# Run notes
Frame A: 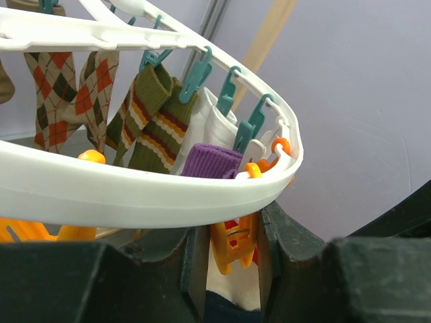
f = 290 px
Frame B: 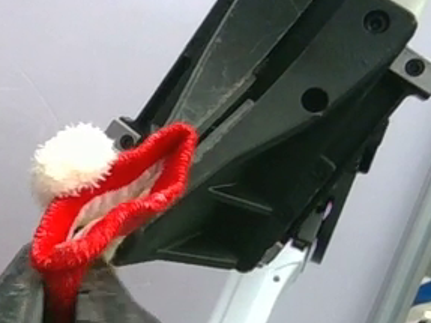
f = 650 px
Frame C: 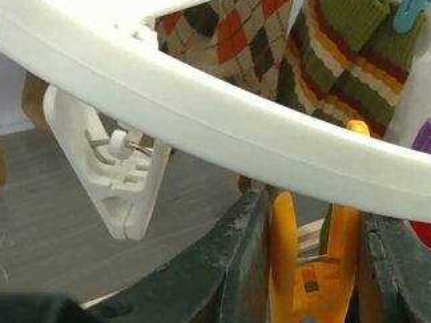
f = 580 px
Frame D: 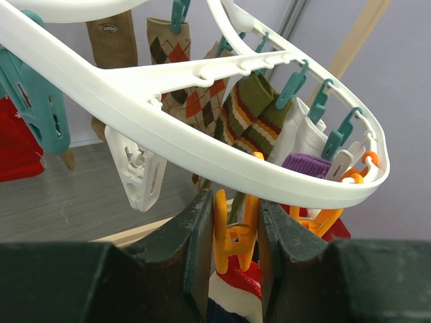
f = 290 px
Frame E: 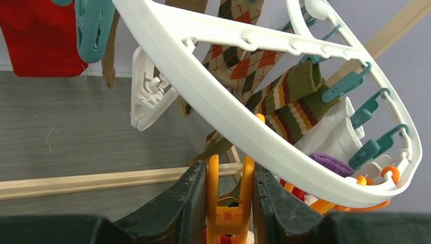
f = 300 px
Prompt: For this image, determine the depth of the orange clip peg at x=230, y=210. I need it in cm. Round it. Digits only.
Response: 14

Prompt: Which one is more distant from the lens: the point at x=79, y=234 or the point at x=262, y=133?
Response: point at x=262, y=133

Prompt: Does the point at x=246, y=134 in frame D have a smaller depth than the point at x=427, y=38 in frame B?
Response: Yep

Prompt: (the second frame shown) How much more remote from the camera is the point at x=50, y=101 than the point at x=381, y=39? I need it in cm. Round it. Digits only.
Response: 57

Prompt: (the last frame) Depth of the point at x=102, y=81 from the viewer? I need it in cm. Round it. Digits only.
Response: 68

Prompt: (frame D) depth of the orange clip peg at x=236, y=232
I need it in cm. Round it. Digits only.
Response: 14

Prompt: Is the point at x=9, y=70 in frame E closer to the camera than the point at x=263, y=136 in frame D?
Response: Nope

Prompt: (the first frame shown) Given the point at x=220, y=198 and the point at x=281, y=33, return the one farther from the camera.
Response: point at x=281, y=33

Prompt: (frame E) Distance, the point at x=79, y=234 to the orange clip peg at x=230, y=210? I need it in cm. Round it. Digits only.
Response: 11

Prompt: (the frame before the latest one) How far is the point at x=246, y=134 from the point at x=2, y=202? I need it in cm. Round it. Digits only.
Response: 46

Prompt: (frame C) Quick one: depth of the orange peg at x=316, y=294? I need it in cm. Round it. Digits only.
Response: 14

